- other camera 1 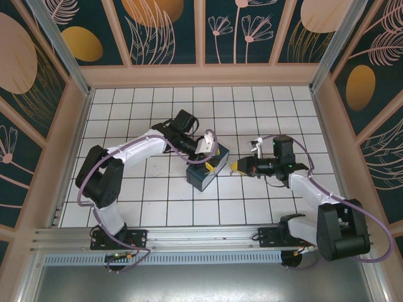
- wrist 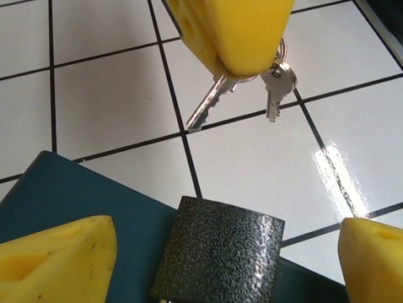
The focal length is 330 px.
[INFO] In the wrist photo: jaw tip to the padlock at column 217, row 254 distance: 7 millimetres
